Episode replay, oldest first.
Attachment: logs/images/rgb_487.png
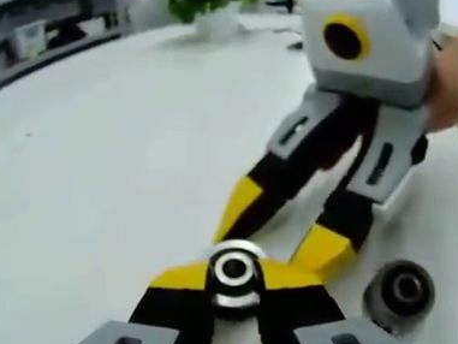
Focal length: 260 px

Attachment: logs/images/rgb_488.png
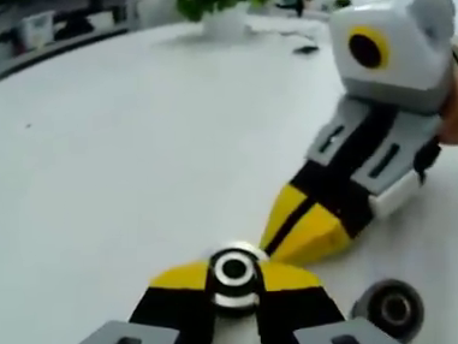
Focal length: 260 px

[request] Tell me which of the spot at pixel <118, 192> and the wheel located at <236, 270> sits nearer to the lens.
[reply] wheel located at <236, 270>
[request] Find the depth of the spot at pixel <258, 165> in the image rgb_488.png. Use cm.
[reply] 22.6
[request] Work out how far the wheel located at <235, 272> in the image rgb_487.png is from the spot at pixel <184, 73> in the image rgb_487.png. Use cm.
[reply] 41.5
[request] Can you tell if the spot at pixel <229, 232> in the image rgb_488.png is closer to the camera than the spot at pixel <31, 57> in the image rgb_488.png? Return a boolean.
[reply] true
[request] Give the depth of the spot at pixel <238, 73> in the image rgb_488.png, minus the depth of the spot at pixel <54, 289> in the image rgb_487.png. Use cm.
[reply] 31.2
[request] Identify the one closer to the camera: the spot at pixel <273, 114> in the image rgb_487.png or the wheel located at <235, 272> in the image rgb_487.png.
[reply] wheel located at <235, 272> in the image rgb_487.png
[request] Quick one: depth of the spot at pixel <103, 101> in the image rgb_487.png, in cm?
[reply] 36.9
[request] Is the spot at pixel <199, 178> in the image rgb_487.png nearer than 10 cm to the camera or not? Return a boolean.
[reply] false
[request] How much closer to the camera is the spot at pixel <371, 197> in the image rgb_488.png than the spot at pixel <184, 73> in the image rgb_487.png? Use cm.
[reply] 34.1
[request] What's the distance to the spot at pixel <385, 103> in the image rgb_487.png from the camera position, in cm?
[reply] 12.6
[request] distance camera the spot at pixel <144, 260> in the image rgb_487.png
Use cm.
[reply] 15.3
